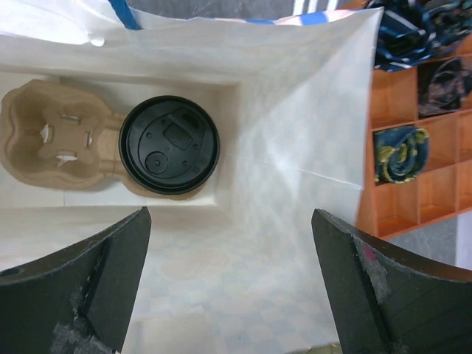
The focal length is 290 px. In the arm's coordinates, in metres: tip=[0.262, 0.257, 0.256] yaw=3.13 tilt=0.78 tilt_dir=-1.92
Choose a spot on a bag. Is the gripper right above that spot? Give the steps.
Bag: pixel (231, 284)
Where the gripper would land: (189, 182)
Gap right in the image ≈ 0.011 m
Gap up in the image ≈ -0.055 m
Image right, in the arm's axes = (cos(yaw), sin(yaw)) = (cos(3.13), sin(3.13)) = (-1.000, 0.012)
Image up, in the arm's axes = (-sin(yaw), cos(yaw)) = (-0.012, -1.000)
Move = gap right × image right + gap up × image up = 0.011 × (-1.000, 0.012) + (-0.055) × (-0.012, -1.000) = (-0.010, 0.055) m
Goal = tip + move = (0.262, 0.257) + (-0.010, 0.055) = (0.252, 0.312) m
Length of the move = √((-0.010)² + 0.055²) = 0.056 m
Lined up (within 0.02 m)? 0.056 ≥ 0.02, so no
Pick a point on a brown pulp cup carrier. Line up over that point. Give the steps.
Brown pulp cup carrier: pixel (60, 130)
Where the gripper would land: (189, 182)
Gap right in the image ≈ -0.127 m
Gap up in the image ≈ 0.049 m
Image right, in the arm's axes = (cos(yaw), sin(yaw)) = (cos(3.13), sin(3.13)) = (-1.000, 0.012)
Image up, in the arm's axes = (-sin(yaw), cos(yaw)) = (-0.012, -1.000)
Move = gap right × image right + gap up × image up = -0.127 × (-1.000, 0.012) + 0.049 × (-0.012, -1.000) = (0.126, -0.051) m
Goal = tip + move = (0.262, 0.257) + (0.126, -0.051) = (0.388, 0.206) m
Length of the move = √(0.126² + (-0.051)²) = 0.136 m
Already lined up (within 0.02 m)? 0.136 ≥ 0.02, so no
